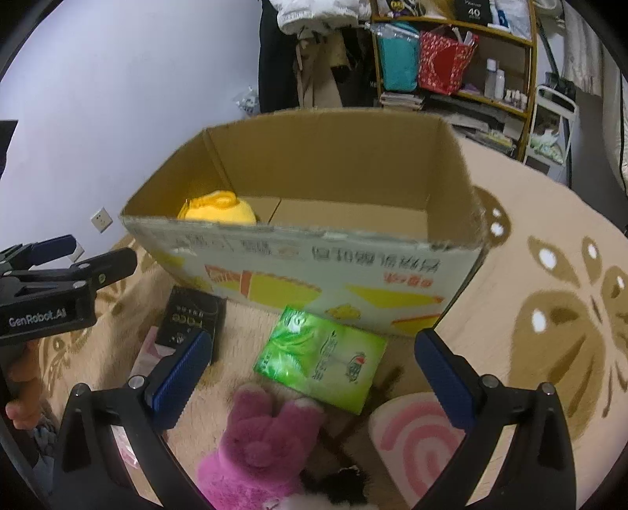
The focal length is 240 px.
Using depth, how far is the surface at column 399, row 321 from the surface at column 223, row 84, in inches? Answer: approximately 49.8 in
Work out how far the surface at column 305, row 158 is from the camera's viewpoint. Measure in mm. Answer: approximately 230 mm
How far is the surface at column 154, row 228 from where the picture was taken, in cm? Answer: approximately 13.5 cm
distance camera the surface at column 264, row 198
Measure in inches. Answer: approximately 11.6 in
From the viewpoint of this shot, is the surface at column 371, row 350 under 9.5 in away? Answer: yes
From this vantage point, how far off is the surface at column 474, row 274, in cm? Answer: approximately 9.2 cm
